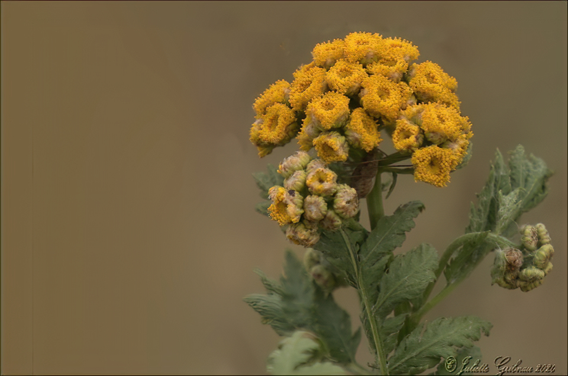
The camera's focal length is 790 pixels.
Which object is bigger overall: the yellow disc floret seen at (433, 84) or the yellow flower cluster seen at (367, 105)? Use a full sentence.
Comparing the yellow disc floret seen at (433, 84) and the yellow flower cluster seen at (367, 105), the one that measures more along its longest axis is the yellow flower cluster.
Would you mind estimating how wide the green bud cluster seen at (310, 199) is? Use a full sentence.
The green bud cluster seen at (310, 199) is roughly 1.4 cm across.
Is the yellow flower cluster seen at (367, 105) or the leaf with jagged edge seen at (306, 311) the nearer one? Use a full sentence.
Between the yellow flower cluster seen at (367, 105) and the leaf with jagged edge seen at (306, 311), the one more in the foreground is the yellow flower cluster.
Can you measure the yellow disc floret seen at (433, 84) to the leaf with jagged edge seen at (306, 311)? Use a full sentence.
The direct distance between the yellow disc floret seen at (433, 84) and the leaf with jagged edge seen at (306, 311) works out to 5.3 cm.
